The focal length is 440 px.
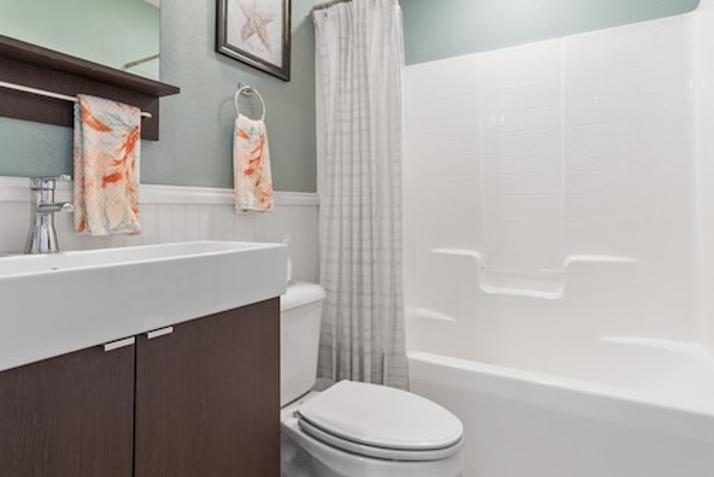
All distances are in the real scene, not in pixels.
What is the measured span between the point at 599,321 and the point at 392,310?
106cm

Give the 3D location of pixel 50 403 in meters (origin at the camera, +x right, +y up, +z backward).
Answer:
(-0.44, -0.24, -0.61)

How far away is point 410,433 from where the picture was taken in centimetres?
118

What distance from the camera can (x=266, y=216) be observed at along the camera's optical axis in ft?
5.65

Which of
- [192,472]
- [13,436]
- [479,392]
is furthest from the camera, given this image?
[479,392]

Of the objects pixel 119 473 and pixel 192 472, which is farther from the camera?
pixel 192 472

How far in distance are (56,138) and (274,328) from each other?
72 centimetres

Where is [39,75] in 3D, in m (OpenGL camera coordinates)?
(-0.75, 0.38, -0.98)

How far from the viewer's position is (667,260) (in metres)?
2.01

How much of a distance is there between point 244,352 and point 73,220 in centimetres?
58

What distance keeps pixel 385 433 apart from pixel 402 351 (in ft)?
1.84

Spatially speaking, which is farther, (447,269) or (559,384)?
(447,269)

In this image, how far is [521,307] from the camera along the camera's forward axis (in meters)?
2.27

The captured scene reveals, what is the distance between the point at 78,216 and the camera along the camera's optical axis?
3.45ft

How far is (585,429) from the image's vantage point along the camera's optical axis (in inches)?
57.7

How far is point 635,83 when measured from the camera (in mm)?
2056

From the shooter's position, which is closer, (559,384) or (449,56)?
(559,384)

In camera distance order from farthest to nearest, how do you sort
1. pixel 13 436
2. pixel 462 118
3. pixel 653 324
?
pixel 462 118
pixel 653 324
pixel 13 436

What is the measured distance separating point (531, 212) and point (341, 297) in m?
1.11

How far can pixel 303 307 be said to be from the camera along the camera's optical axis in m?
1.44

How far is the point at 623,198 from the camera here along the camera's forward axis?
2.08 metres

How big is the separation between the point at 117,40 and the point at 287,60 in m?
0.80

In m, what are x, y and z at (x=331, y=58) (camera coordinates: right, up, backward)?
(-0.11, 0.77, -1.86)
